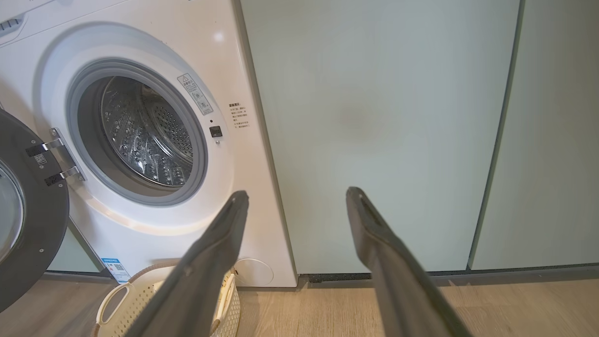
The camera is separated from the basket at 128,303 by 56.6 centimetres.
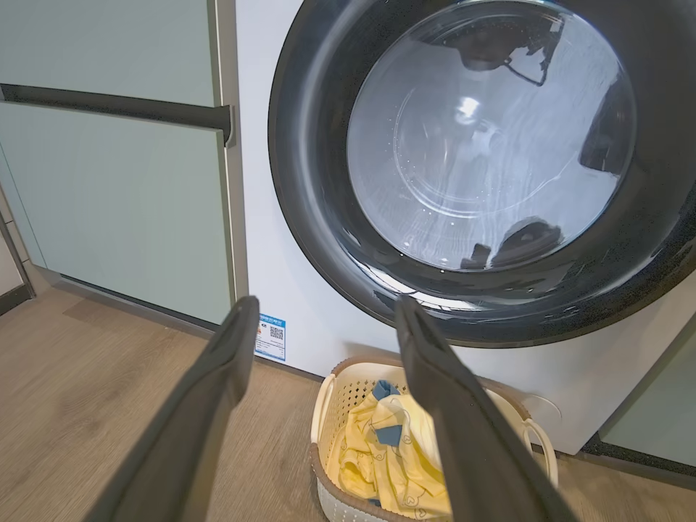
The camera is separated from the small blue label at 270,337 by 66.9 centimetres.
